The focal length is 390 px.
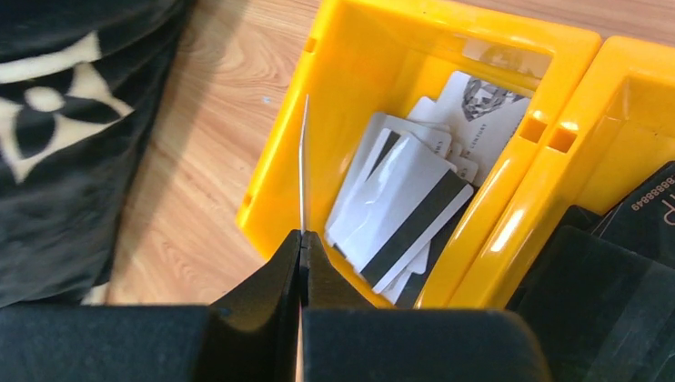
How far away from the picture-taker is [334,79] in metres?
0.205

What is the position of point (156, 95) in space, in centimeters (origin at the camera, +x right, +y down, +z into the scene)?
(-18.5, -9.7, 38.8)

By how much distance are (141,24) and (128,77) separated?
0.171 ft

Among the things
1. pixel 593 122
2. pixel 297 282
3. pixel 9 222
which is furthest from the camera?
pixel 9 222

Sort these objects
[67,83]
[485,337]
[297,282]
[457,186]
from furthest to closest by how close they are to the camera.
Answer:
[67,83]
[457,186]
[297,282]
[485,337]

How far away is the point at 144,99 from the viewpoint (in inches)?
14.18

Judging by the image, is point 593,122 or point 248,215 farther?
point 248,215

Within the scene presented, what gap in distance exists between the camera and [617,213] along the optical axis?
172 mm

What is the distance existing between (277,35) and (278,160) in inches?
6.12

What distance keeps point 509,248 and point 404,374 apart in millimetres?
119

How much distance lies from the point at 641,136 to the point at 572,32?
0.079 m

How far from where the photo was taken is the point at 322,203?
0.832 feet

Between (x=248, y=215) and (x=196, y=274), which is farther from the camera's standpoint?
(x=196, y=274)

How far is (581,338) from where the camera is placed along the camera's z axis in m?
0.180

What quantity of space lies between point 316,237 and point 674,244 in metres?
0.148

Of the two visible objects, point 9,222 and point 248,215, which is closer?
point 248,215

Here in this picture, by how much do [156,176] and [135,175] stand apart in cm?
3.9

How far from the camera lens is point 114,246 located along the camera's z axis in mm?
455

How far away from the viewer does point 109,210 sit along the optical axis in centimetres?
40.2

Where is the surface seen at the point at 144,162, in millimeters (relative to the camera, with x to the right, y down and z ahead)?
(-218, -32, 430)

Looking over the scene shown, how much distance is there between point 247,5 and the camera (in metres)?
0.338

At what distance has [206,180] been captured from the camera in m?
0.362

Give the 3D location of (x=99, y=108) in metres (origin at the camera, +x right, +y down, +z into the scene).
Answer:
(-0.202, -0.070, 0.320)
